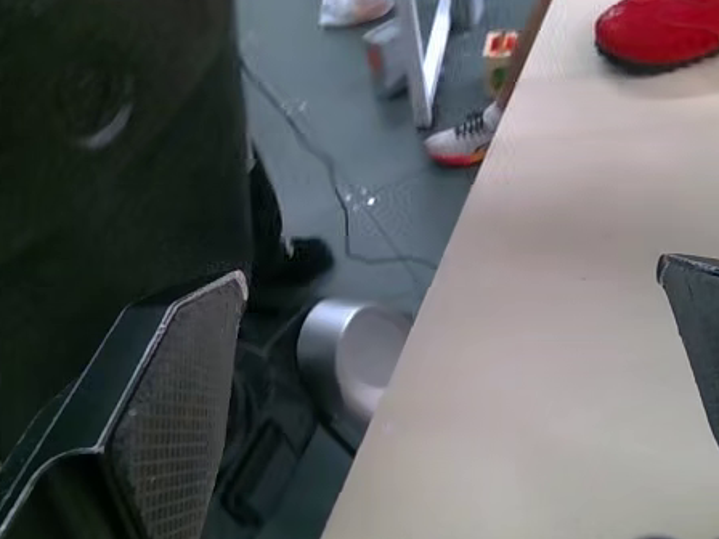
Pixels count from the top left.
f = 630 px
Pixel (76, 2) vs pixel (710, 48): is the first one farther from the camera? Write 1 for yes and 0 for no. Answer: 0
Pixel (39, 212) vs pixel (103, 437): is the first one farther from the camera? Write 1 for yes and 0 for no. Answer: 1
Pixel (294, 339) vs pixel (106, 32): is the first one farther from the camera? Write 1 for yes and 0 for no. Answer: 1
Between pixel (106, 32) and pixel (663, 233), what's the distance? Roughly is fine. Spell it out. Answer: two hundred eighty-seven millimetres
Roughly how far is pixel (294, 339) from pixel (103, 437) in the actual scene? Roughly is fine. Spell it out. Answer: four hundred fifteen millimetres
